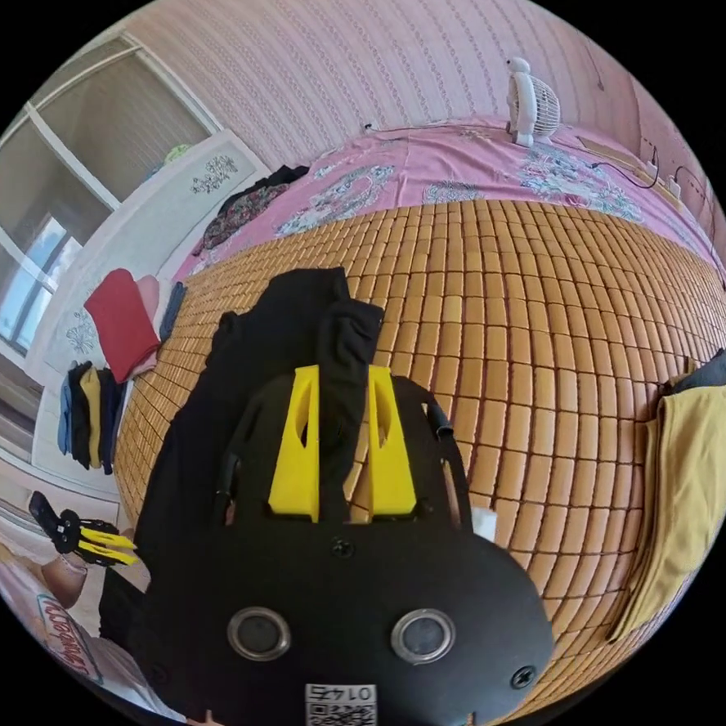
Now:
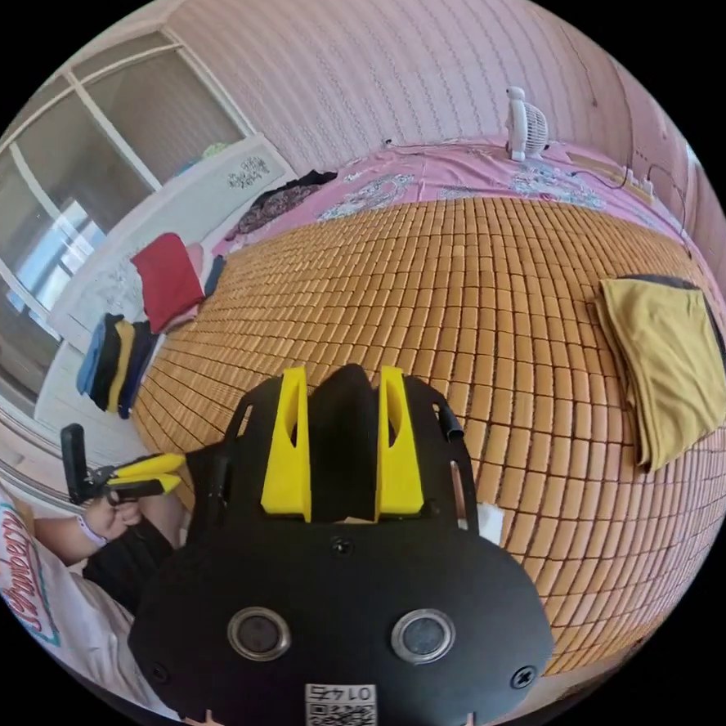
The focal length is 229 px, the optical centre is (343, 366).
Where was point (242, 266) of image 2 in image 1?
[199, 296]
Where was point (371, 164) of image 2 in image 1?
[347, 154]
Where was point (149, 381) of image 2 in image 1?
[123, 434]
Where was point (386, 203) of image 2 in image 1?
[355, 209]
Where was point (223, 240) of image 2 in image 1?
[190, 256]
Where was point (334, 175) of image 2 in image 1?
[306, 170]
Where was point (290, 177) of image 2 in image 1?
[260, 175]
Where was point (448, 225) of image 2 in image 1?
[438, 253]
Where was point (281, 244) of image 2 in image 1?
[235, 271]
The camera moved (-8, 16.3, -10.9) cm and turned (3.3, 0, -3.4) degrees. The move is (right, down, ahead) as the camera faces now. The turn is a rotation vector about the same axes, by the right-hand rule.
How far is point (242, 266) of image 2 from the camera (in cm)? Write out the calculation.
Same point in image 1: (199, 296)
Lens distortion: too large to triangulate
Depth ≈ 75.6 cm
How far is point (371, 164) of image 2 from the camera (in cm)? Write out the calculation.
Same point in image 1: (347, 154)
Lens distortion: too large to triangulate
Depth ≈ 96.0 cm
